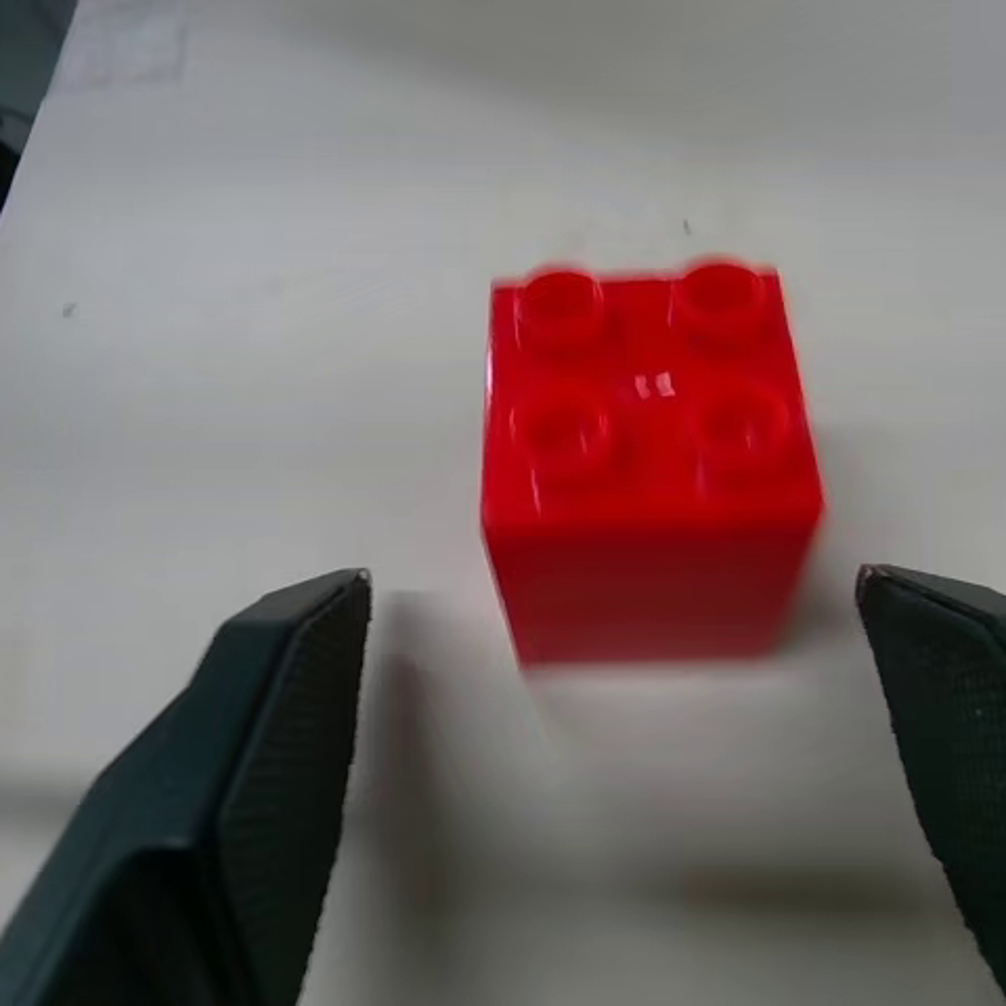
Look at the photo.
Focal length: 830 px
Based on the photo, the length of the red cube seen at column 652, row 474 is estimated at 45 millimetres.
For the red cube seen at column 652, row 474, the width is 32 millimetres.
